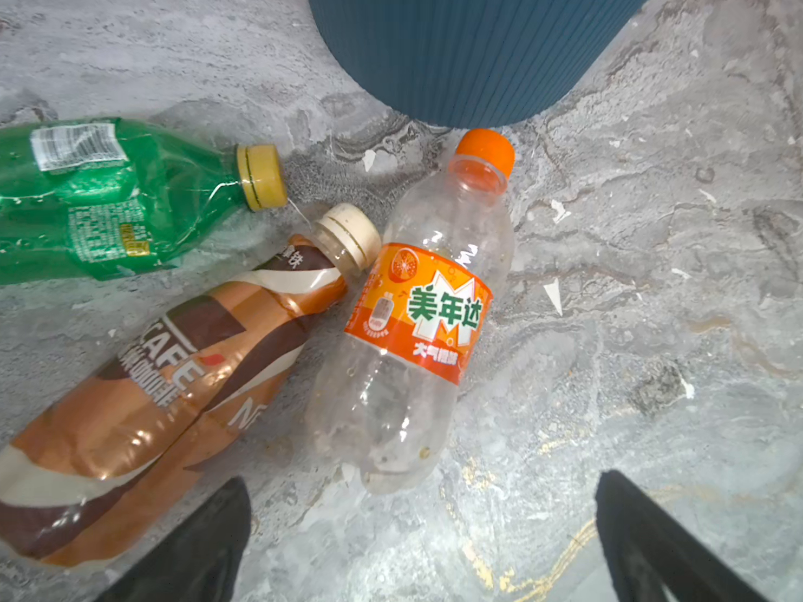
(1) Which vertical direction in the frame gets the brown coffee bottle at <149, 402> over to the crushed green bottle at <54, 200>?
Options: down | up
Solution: up
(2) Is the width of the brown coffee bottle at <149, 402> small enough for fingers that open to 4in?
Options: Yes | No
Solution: Yes
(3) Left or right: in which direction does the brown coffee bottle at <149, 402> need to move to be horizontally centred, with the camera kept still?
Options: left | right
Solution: right
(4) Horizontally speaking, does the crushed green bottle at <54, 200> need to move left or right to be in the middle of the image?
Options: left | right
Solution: right
